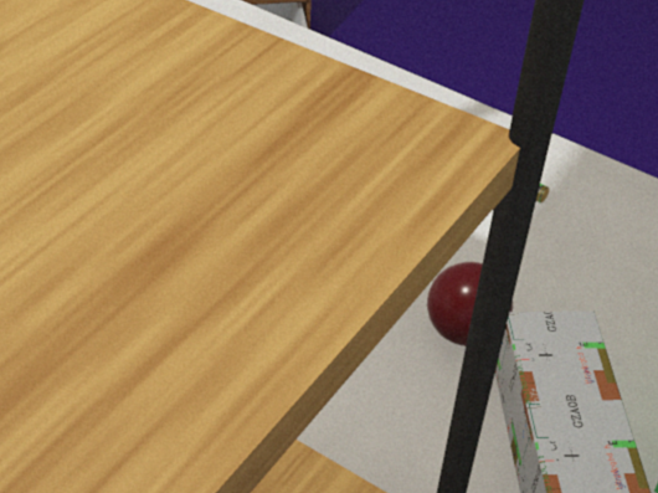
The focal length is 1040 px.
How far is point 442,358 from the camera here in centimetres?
52.6

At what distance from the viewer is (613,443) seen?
444 mm

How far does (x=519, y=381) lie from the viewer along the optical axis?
46.9 cm

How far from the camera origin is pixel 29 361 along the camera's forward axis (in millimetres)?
230

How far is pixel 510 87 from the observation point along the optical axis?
1.90 meters

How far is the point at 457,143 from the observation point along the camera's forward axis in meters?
0.29

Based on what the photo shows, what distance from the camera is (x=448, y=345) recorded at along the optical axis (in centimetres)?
53.2
